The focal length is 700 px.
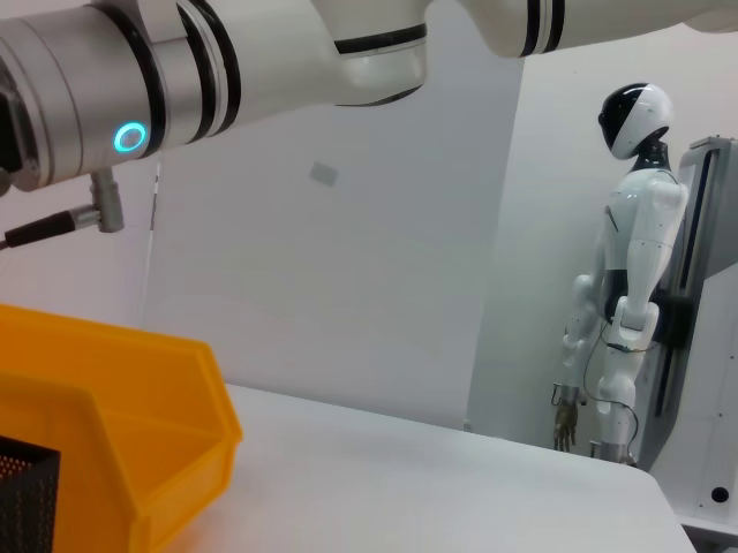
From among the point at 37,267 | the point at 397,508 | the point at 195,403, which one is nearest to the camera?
the point at 195,403

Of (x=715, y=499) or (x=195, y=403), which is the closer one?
(x=195, y=403)

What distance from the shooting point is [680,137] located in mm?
2344

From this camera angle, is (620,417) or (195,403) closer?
(195,403)

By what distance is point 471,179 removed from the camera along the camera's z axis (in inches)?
30.29

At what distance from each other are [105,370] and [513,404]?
218.5 centimetres

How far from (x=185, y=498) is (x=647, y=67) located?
92.17 inches

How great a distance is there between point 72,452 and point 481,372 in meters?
2.251

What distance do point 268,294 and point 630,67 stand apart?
6.452 ft

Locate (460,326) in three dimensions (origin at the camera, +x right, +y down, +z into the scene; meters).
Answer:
(0.111, 0.053, 0.785)

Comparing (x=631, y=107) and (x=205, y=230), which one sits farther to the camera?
(x=631, y=107)

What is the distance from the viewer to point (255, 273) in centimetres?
81.4

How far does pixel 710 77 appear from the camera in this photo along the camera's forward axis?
2.317 meters

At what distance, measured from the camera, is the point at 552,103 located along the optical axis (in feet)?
7.853

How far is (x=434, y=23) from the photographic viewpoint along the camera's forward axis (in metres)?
0.761

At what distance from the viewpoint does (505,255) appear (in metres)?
2.471

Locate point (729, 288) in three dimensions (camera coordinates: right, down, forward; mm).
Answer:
(962, 23, 1855)

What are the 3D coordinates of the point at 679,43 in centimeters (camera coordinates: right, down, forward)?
(104.1, -77.5, 231.9)

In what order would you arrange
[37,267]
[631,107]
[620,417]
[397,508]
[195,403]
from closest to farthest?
1. [195,403]
2. [397,508]
3. [37,267]
4. [620,417]
5. [631,107]

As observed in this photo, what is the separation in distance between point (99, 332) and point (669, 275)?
1844mm

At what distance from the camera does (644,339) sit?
1.769 meters

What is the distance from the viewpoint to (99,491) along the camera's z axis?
365 mm

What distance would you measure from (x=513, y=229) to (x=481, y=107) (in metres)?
1.742
